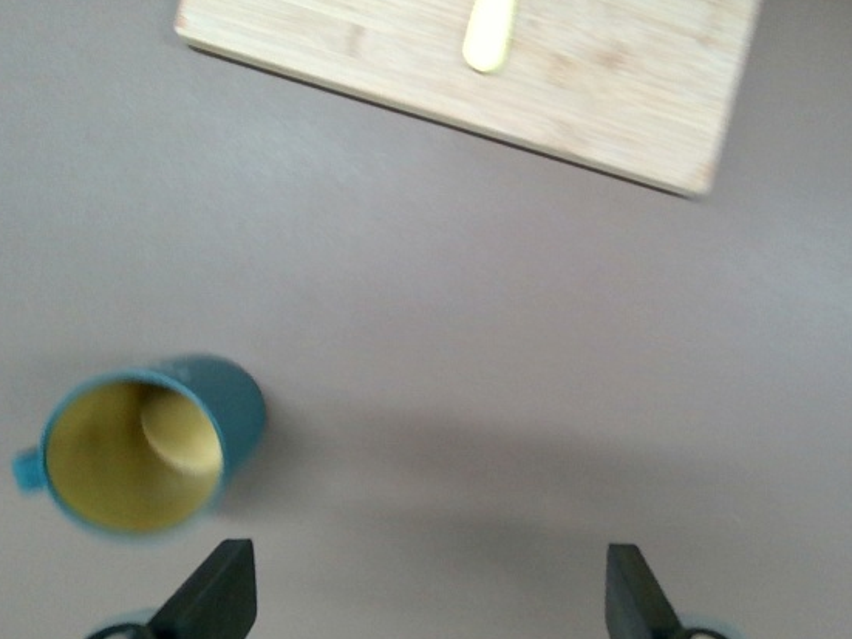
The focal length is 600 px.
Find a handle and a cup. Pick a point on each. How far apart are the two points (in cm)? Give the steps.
Handle: at (489, 30), depth: about 35.2 cm
Cup: at (141, 447), depth: about 35.4 cm
Gap across the image: about 32.3 cm
Depth gap = 35.4 - 35.2 = 0.2 cm
Straight-line distance = sqrt(gap across the image^2 + depth gap^2) = sqrt(32.3^2 + 0.2^2) = 32.3 cm
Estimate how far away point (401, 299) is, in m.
0.385
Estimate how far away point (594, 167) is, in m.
0.391
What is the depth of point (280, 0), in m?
0.347
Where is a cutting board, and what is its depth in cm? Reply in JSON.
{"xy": [619, 79], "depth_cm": 37.2}
